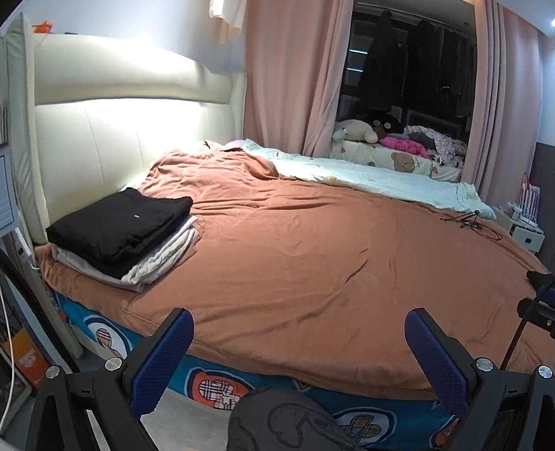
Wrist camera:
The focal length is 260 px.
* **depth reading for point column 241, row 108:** 71.0 inches.
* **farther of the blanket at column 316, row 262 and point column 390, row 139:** Point column 390, row 139.
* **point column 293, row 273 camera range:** 21.4 inches.
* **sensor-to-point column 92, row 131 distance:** 26.0 inches.
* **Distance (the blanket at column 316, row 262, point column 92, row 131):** 33.3 inches.
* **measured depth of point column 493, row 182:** 56.6 inches.
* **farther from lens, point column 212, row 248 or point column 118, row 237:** Point column 212, row 248.
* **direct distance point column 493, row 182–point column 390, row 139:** 37.3 inches.
